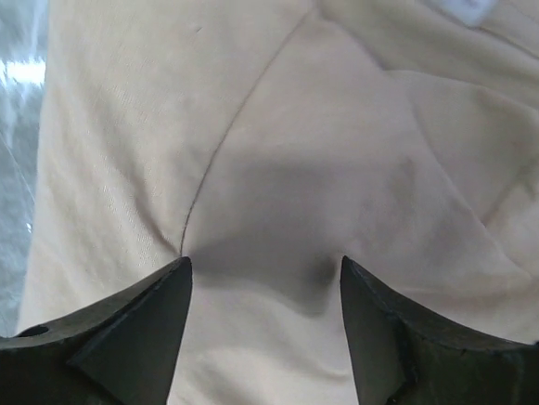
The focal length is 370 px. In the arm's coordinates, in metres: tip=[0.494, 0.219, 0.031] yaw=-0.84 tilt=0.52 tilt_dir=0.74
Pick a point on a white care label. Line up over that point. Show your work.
White care label: at (470, 13)
Where the gripper would land: (265, 257)
Error right in the picture ≈ 0.072 m
Error up in the picture ≈ 0.094 m
Picture right, in the arm's axes = (cos(yaw), sin(yaw)) = (cos(-0.84), sin(-0.84)) = (0.667, -0.745)
Picture up, in the arm's axes = (-sin(yaw), cos(yaw)) = (0.745, 0.667)
Move = error right × picture right + error up × picture up = 0.072 × (0.667, -0.745) + 0.094 × (0.745, 0.667) = (0.118, 0.009) m
Target = tip + move = (0.494, 0.219) + (0.118, 0.009) = (0.612, 0.228) m
Distance to move = √(0.118² + 0.009²) = 0.118 m
Lined up before the move (within 0.02 m)? 0.118 ≥ 0.02, so no
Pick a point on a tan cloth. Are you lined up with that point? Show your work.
Tan cloth: at (263, 139)
Where the gripper would land: (265, 257)
Error right in the picture ≈ -0.001 m
Error up in the picture ≈ 0.050 m
Picture right, in the arm's axes = (cos(yaw), sin(yaw)) = (cos(-0.84), sin(-0.84)) = (0.667, -0.745)
Picture up, in the arm's axes = (-sin(yaw), cos(yaw)) = (0.745, 0.667)
Move = error right × picture right + error up × picture up = -0.001 × (0.667, -0.745) + 0.050 × (0.745, 0.667) = (0.037, 0.034) m
Target = tip + move = (0.494, 0.219) + (0.037, 0.034) = (0.531, 0.253) m
Distance to move = √(0.037² + 0.034²) = 0.050 m
Lined up (within 0.02 m)? 0.050 ≥ 0.02, so no
